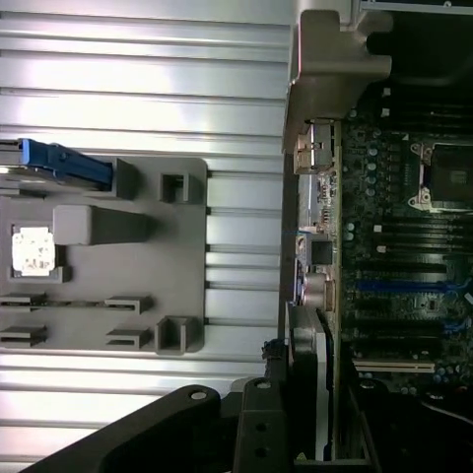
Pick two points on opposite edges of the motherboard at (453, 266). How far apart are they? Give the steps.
Actual size ≈ 30.3 cm
Opposite edges: (446, 384), (464, 92)
Apparent size = √((464 − 446)² + (384 − 92)²) = 293 px
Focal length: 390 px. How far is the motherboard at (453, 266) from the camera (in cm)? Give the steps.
Distance = focal length × actual size / apparent size = 390 × 30.3 / 293 = 40.3 cm
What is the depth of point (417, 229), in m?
0.40
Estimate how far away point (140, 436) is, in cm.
8.2
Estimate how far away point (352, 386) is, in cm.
11.4
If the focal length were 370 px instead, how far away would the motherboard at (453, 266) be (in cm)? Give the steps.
Distance = focal length × actual size / apparent size = 370 × 30.3 / 293 = 38.3 cm
